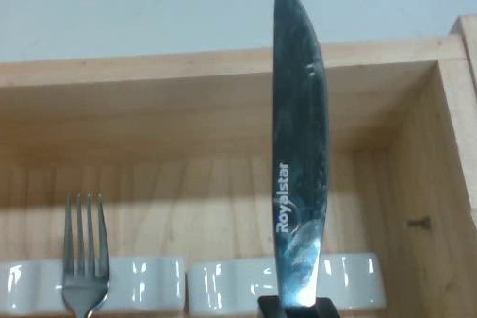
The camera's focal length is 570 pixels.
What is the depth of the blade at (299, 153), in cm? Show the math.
Physical span ≈ 1.7 cm
Opposite edges: (272, 153), (327, 153)
Span in the image = 327 - 272 = 55 px
Distance = focal length * physical span / span in the image = 570 * 1.7 / 55 = 17.6 cm
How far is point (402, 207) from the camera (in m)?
0.354
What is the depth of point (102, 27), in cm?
44.1
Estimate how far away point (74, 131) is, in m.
0.345
